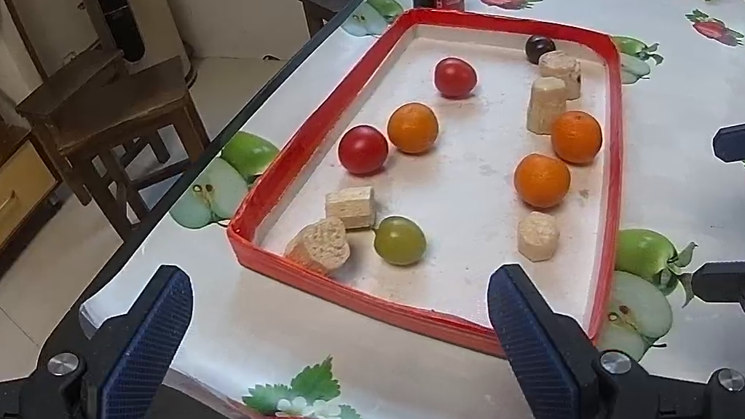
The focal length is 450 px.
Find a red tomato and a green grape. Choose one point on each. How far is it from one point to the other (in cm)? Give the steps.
Red tomato: at (363, 150), depth ≈ 28.9 cm
Green grape: at (399, 239), depth ≈ 23.2 cm
Offset across the image ≈ 4.9 cm
Depth offset = 28.9 − 23.2 = 5.7 cm
Straight-line distance = √(offset across the image² + depth offset²) = √(4.9² + 5.7²) = 7.5 cm
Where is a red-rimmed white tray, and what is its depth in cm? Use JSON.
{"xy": [456, 189], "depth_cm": 27.7}
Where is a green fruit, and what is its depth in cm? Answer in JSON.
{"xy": [217, 189], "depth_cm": 29.6}
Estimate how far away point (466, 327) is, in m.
0.181
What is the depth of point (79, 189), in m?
1.493
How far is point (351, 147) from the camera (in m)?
0.291
